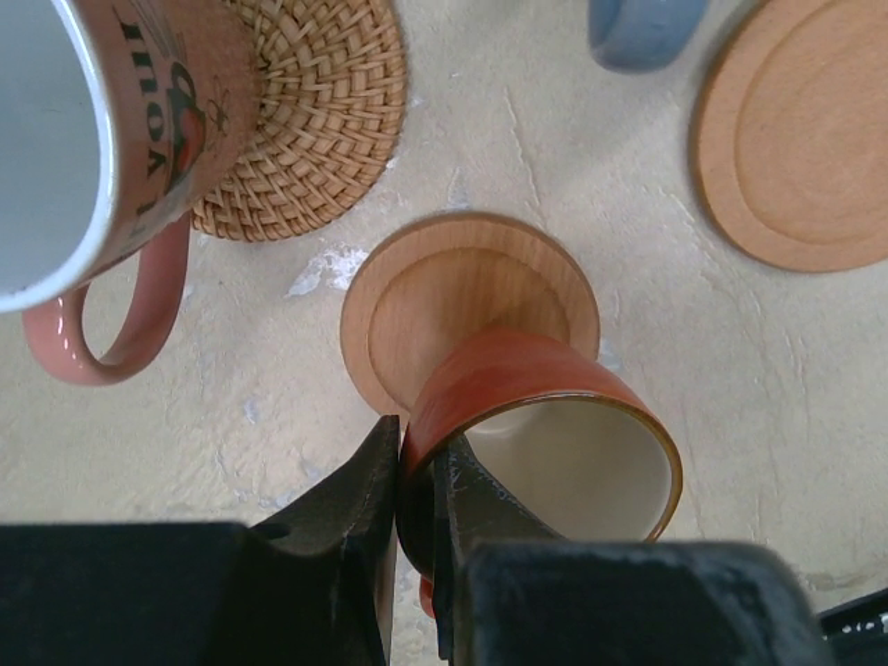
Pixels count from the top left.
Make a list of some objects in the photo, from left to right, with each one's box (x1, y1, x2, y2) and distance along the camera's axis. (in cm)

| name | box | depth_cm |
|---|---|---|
| pink mug | [0, 0, 259, 386] | 7.5 |
| woven wicker coaster | [193, 0, 407, 241] | 15.3 |
| round wooden coaster | [340, 212, 599, 419] | 17.9 |
| blue mug | [588, 0, 709, 72] | 8.8 |
| round wooden coaster | [691, 0, 888, 272] | 15.5 |

